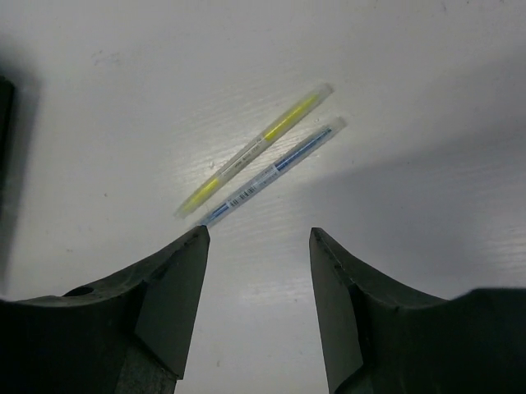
[request] The distance from the gripper fingertips to the blue pen seen at x=327, y=131 is what, in cm? Answer in JSON.
[reply] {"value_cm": 10.1}
[request] does the gripper need to shift right to line up with the yellow pen seen at x=313, y=98
Answer in JSON.
[reply] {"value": true}
[request] What advance is still needed to bring the fingertips level with the yellow pen seen at x=313, y=98, in cm? Answer in JSON.
[reply] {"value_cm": 10.5}
